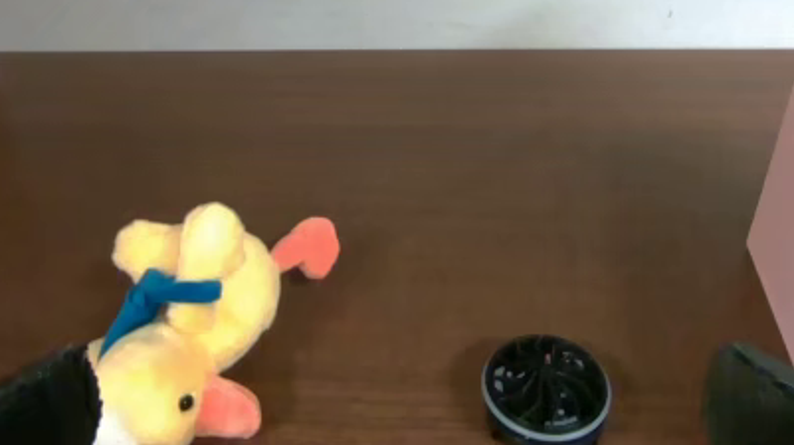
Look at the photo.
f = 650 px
Would pulling the plush duck to the left bring it closer to the centre of the photo?
no
Could a small leftward step, from the camera's view, help line the gripper up with the plush duck?
yes
